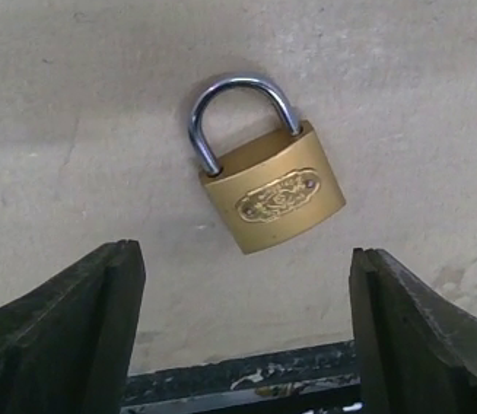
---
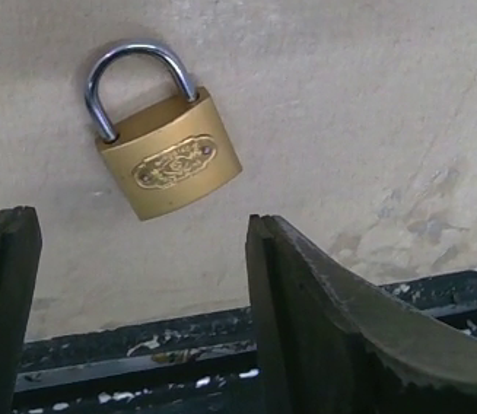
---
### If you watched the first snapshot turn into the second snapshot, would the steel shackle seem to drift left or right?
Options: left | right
left

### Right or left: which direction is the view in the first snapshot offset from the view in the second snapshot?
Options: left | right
left

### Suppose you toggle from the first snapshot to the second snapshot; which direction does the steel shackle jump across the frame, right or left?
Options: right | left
left

